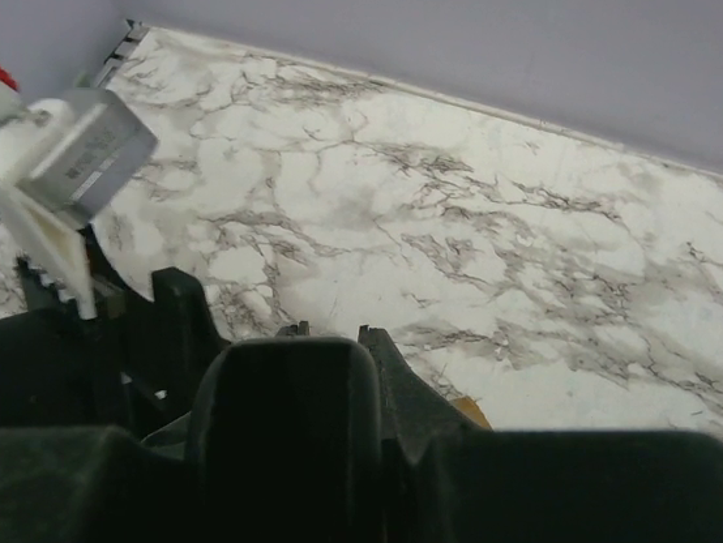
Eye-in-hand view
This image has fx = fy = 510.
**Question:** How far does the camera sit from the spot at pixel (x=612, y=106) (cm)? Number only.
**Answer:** 48.8

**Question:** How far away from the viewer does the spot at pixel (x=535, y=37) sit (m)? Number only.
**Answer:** 0.456

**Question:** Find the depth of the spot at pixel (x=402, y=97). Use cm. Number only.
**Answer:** 55.5

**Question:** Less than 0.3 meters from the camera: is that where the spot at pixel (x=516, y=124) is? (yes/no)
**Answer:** No

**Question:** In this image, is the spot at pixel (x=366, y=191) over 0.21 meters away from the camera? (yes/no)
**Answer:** Yes

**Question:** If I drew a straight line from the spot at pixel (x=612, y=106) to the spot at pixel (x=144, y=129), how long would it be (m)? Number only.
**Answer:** 0.461

